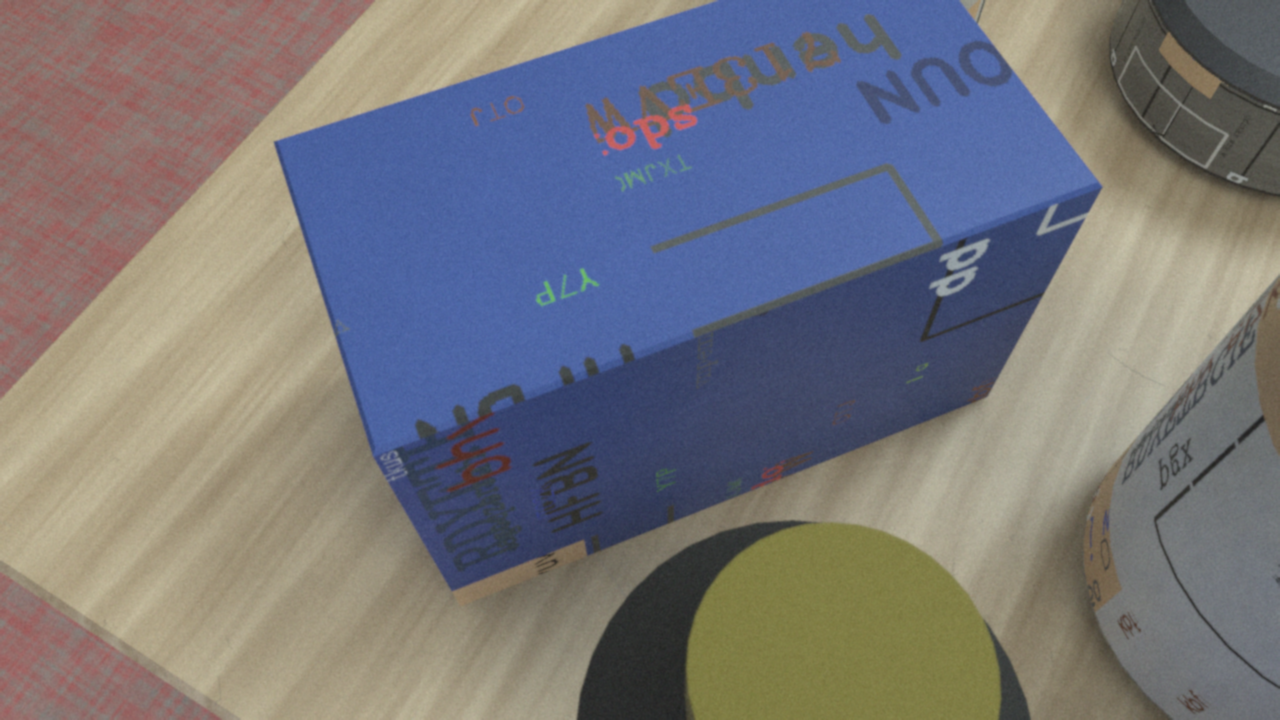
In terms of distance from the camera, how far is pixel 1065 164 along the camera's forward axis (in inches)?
7.24

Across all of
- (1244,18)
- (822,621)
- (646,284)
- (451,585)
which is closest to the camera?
(822,621)

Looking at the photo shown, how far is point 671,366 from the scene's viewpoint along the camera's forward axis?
0.577ft

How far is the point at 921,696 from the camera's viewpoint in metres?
0.106

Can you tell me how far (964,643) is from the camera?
0.354 feet

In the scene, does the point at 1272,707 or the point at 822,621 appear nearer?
the point at 822,621

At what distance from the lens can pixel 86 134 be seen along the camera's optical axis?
1.167 metres

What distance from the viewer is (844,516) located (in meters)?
0.238

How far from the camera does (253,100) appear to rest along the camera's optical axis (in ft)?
3.884

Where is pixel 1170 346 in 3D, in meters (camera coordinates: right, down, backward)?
(0.122, -0.003, -0.255)

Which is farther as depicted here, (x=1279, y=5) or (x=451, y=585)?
(x=1279, y=5)

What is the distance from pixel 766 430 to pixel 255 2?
3.971 ft

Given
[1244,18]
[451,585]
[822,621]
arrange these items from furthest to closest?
[1244,18] → [451,585] → [822,621]

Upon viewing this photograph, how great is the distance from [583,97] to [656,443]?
0.062 meters

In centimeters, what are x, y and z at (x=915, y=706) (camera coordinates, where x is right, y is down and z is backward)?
(2.6, 3.3, -10.5)

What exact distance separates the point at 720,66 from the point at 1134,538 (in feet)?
0.371

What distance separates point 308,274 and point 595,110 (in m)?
0.110

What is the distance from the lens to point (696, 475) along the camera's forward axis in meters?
0.220

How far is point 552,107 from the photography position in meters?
0.193

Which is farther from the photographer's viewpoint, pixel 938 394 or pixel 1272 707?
pixel 938 394

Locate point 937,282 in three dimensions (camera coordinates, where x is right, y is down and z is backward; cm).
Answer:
(5.0, -1.3, -18.8)

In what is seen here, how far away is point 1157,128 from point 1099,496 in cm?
10.5

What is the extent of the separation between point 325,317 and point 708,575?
15.7 cm
